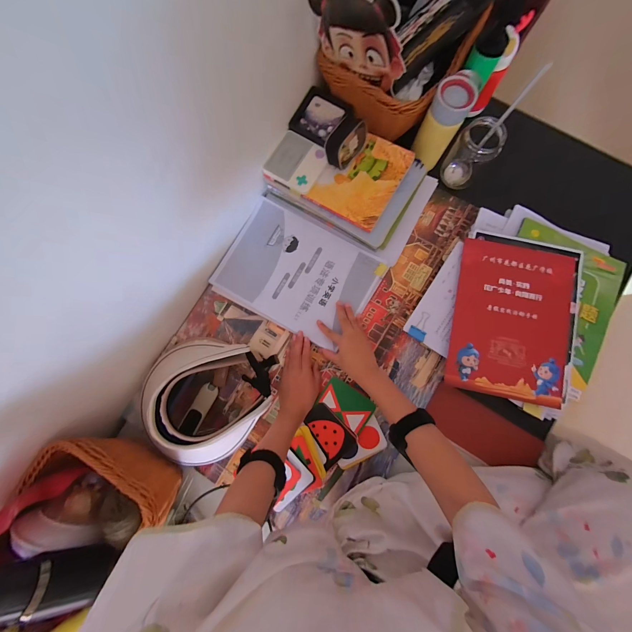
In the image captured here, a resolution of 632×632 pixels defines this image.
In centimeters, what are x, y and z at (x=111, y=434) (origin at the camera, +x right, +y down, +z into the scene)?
(-39.7, 23.1, 52.8)

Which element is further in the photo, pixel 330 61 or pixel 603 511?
pixel 330 61

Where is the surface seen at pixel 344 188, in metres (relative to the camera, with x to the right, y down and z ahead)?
(0.053, -0.238, 0.507)

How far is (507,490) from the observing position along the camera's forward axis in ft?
1.41

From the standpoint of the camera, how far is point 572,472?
421 mm

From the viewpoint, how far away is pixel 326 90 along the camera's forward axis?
0.51 m

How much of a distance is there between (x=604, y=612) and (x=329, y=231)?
633mm

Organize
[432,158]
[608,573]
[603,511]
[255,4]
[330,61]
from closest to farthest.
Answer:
[608,573]
[603,511]
[255,4]
[330,61]
[432,158]

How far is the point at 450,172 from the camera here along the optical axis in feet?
1.81

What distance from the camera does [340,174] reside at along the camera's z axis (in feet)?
1.68

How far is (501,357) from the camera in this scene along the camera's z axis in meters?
0.49

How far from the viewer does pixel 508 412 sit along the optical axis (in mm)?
502

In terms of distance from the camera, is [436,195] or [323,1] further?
[436,195]

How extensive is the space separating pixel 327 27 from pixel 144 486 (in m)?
0.73

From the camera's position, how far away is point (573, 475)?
1.362ft

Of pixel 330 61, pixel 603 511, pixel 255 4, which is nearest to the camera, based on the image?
pixel 603 511

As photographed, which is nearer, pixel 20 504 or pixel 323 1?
pixel 20 504

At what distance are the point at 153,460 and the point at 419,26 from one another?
0.84 m

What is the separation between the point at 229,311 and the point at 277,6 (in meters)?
0.49

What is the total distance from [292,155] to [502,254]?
438mm

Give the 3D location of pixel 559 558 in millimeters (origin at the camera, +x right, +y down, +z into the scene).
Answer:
(309, 307, 345)

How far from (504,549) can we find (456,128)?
595mm

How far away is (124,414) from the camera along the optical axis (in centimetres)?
53.2
